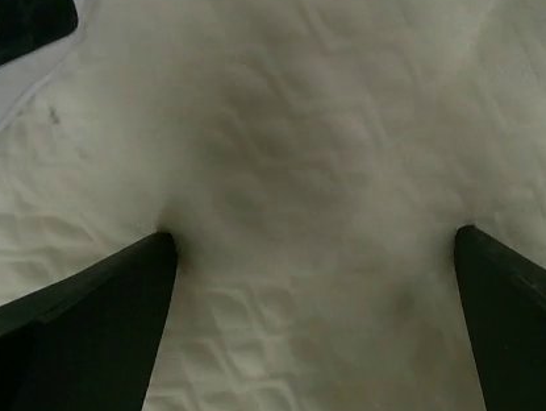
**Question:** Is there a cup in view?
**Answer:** No, there is no cup in view.

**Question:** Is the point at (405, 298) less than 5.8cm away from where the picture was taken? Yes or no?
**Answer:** no

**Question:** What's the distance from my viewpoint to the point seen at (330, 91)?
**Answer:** approx. 13.8cm

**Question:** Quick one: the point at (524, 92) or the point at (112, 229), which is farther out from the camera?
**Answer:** the point at (112, 229)

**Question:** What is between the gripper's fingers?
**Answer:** Pale, textured fabric.

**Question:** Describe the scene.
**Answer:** A pale, off-white fabric surface with a raised, quilted-looking pattern fills most of the view. Two dark gripper fingers reach in from the lower left and lower right. A dark object is partly visible in the top left corner.

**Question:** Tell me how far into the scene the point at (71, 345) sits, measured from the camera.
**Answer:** approx. 9.7cm

